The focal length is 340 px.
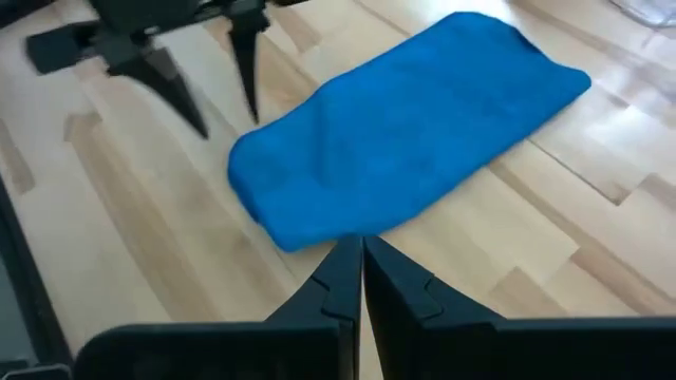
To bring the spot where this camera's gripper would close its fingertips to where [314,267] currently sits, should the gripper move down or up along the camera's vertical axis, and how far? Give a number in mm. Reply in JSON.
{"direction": "down", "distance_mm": 39}

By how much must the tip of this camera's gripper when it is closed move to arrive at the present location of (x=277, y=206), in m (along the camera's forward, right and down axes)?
(0.160, -0.057, -0.005)

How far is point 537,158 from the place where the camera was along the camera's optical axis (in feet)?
0.888

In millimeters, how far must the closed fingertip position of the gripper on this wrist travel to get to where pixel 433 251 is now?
153

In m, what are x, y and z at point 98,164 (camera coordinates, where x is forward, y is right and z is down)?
(0.306, -0.214, -0.022)

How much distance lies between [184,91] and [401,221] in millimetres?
183

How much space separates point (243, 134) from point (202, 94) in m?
0.068

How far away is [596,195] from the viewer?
0.254 meters

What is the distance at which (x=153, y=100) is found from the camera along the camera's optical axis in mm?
332

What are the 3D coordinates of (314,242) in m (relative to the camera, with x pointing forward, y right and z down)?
(0.254, -0.017, 0.039)

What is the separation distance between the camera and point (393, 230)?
10.11 inches

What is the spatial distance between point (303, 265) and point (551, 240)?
179mm

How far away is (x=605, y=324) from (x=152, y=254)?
0.288 metres

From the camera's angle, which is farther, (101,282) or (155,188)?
(155,188)

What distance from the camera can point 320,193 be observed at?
27.2 centimetres

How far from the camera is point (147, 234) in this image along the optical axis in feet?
0.895

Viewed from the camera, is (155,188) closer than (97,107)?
Yes

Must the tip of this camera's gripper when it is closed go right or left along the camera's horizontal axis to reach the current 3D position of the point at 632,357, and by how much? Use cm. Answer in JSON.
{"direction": "right", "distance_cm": 2.1}

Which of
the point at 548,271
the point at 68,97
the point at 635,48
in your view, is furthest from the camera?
the point at 68,97

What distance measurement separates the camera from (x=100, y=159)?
308mm

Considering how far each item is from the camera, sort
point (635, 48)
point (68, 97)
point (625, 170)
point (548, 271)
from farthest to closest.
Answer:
1. point (68, 97)
2. point (635, 48)
3. point (625, 170)
4. point (548, 271)

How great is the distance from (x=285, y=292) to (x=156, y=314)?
0.311ft

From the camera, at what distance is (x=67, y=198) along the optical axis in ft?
0.964

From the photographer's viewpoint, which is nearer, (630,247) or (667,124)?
(630,247)

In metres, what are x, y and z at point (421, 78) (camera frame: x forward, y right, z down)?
(0.307, 0.076, -0.099)

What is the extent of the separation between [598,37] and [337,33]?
24.5 centimetres

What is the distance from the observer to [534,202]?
0.256m
